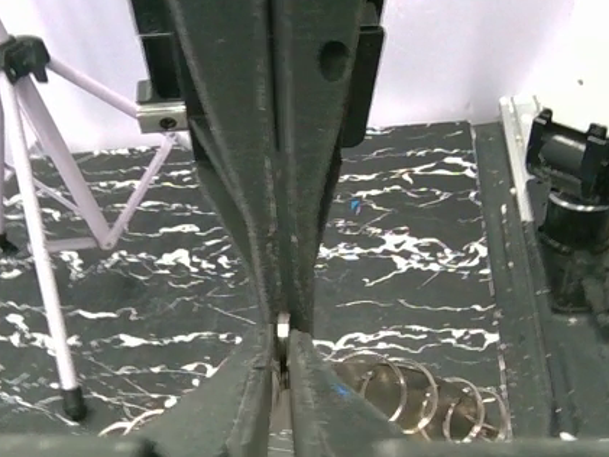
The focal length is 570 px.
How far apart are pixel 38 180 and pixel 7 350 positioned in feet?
1.169

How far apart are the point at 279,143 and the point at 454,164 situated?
1.982ft

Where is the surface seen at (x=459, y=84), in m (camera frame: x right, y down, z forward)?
(0.209, -0.194, 0.789)

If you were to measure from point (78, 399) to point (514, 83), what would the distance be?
662mm

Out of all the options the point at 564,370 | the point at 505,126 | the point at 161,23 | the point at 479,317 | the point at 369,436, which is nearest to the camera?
the point at 369,436

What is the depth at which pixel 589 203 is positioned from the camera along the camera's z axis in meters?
0.519

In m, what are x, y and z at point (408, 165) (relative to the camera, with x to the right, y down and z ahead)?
(0.131, -0.079, 0.729)

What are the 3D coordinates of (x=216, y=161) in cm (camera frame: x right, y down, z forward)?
(-2.4, -1.8, 15.6)

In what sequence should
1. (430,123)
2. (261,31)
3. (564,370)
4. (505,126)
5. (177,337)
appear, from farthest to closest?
(430,123) → (505,126) → (177,337) → (564,370) → (261,31)

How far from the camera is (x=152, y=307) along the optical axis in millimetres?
603

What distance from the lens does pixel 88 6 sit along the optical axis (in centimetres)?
77.9

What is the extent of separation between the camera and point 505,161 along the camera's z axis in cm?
71.0

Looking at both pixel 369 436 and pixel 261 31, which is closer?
pixel 369 436

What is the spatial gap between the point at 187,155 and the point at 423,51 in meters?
0.359

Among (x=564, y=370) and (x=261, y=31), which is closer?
(x=261, y=31)

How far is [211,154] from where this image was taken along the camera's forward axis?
0.159 meters

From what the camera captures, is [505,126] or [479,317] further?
[505,126]

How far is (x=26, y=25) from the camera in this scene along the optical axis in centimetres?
80.5

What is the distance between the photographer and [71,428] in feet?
1.633

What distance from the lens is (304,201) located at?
0.487ft

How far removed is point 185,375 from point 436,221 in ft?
1.839

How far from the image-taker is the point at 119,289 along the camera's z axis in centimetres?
63.4

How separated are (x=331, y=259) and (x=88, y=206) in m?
0.270
